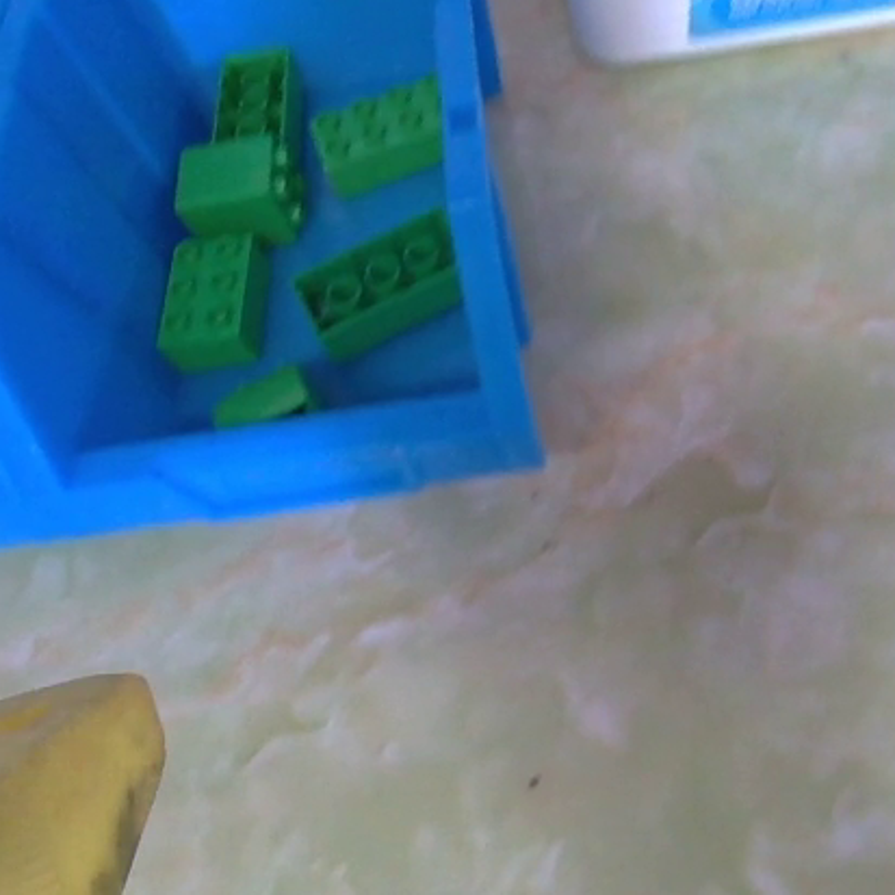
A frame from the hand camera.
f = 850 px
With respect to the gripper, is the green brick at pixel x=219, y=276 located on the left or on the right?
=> left
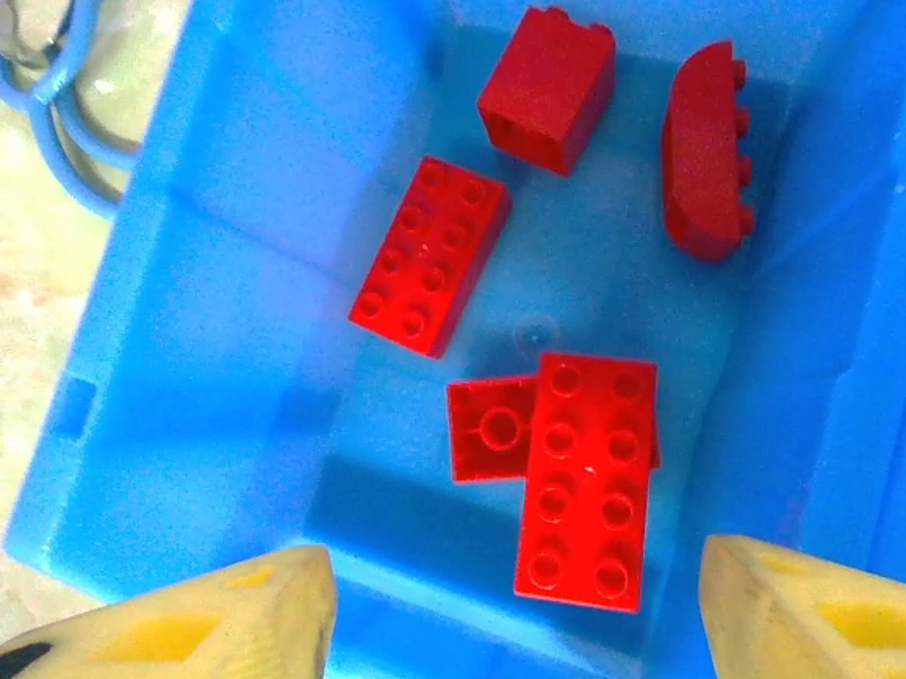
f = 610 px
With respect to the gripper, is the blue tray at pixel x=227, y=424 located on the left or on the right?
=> left
